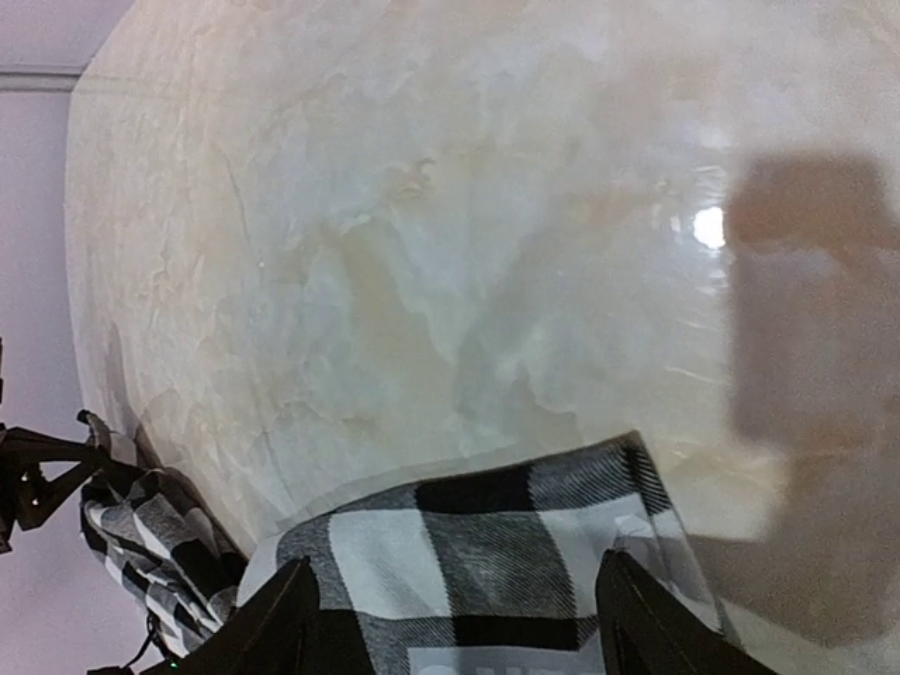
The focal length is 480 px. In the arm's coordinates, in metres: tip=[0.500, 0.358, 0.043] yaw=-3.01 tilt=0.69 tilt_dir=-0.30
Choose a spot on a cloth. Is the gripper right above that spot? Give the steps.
Cloth: pixel (460, 573)
Where the gripper would land: (514, 534)
Gap right in the picture ≈ -0.014 m
Gap up in the picture ≈ -0.016 m
Picture right, in the arm's axes = (cos(yaw), sin(yaw)) = (cos(-3.01), sin(-3.01)) = (-0.991, -0.131)
Picture up, in the arm's axes = (-sin(yaw), cos(yaw)) = (0.131, -0.991)
Move = gap right · picture right + gap up · picture up = -0.014 · (-0.991, -0.131) + (-0.016) · (0.131, -0.991) = (0.012, 0.018) m
New position = tip + move = (0.500, 0.358) + (0.012, 0.018) = (0.512, 0.376) m
Length of the move = √(0.012² + 0.018²) = 0.022 m
Lined up (within 0.02 m)? 0.022 ≥ 0.02, so no
